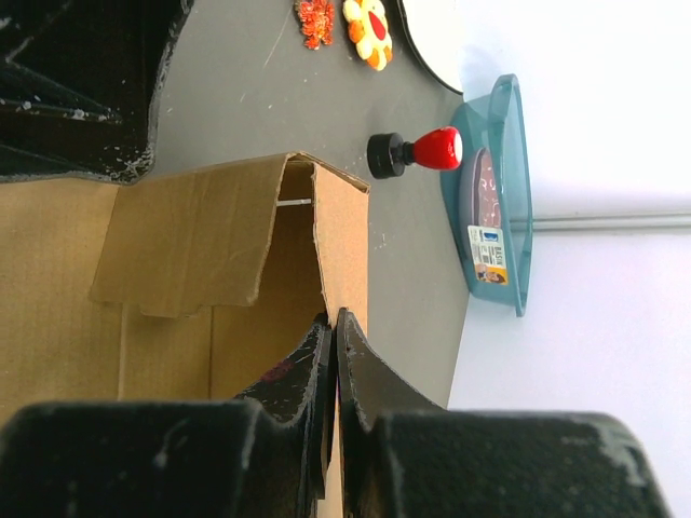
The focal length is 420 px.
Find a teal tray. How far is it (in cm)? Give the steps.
Position in the image: (495, 250)
Endpoints: (478, 99), (496, 301)
Size in the image = √((496 - 478)² + (301 - 99)²) = 203 px
True size ≈ 31.5 cm
Depth = focal length × true size / size in the image = 420 × 31.5 / 203 = 65.2 cm
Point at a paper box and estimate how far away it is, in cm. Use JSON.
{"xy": [166, 288], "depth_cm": 14.4}
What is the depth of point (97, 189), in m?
0.164
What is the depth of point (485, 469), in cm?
3.1
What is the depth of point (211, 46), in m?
0.216
